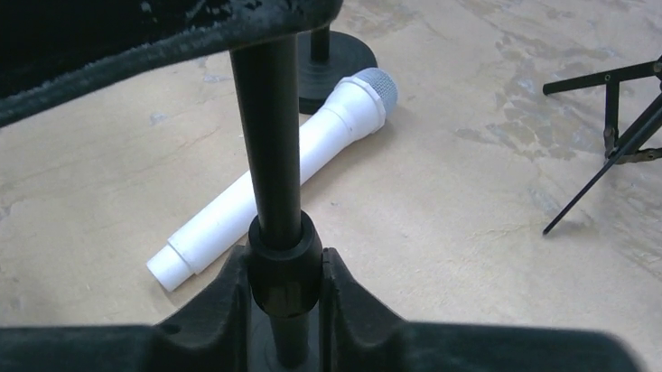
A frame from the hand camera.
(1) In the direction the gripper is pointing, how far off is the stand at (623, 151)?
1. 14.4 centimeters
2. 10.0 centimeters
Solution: 2
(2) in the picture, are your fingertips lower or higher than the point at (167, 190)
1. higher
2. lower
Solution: 2
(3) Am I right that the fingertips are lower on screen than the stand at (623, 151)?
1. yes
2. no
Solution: 1
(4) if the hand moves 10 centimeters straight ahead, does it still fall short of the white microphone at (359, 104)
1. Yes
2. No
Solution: 1
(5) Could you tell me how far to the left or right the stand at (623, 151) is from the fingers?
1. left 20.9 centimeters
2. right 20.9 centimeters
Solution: 2
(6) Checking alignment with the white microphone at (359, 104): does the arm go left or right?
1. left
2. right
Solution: 2
